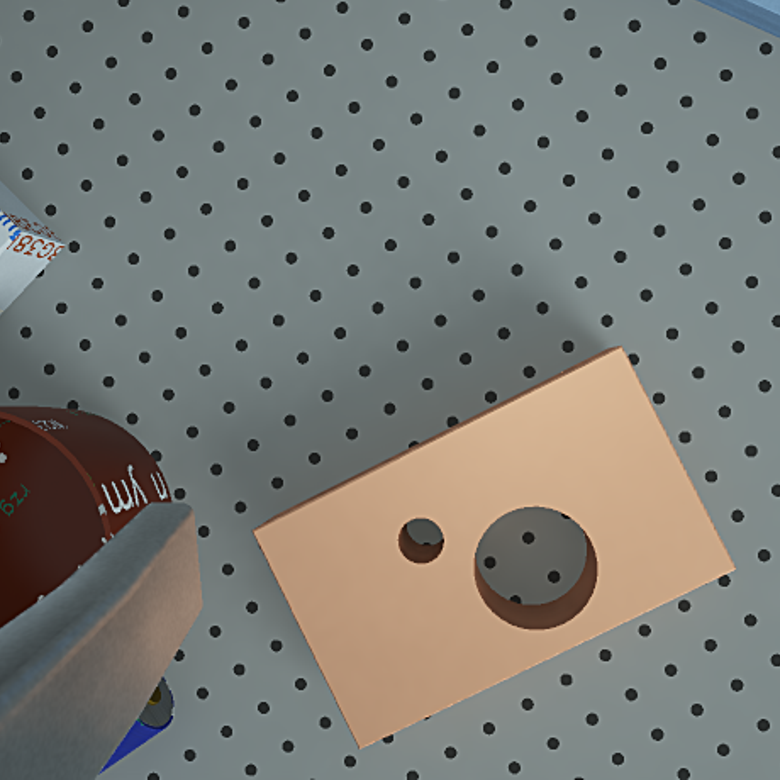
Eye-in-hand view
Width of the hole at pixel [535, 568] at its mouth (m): 0.03
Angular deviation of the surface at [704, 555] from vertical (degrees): 90
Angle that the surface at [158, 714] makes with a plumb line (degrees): 0
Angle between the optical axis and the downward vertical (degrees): 8
